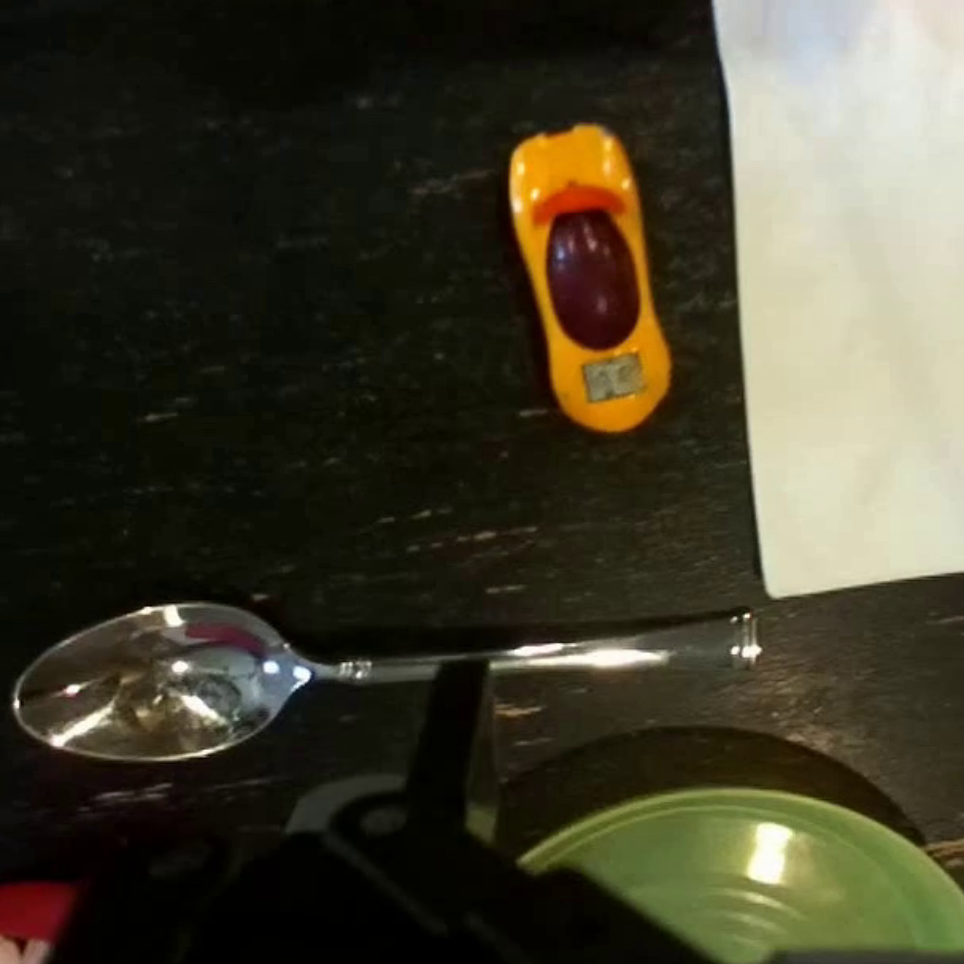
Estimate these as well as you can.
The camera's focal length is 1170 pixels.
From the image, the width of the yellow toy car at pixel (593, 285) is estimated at 28 millimeters.
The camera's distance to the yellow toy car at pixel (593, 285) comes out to 284 millimeters.
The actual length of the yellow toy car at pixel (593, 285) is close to 74 millimeters.
